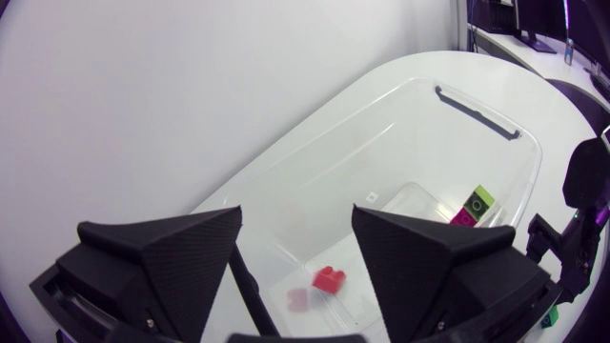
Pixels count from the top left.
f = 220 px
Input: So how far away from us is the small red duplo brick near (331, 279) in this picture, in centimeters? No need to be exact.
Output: 24 cm
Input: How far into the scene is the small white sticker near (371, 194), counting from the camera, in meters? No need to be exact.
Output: 0.29 m
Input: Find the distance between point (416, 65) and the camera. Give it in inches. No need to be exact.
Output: 23 in
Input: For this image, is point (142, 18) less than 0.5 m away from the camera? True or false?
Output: True
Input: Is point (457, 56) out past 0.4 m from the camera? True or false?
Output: True
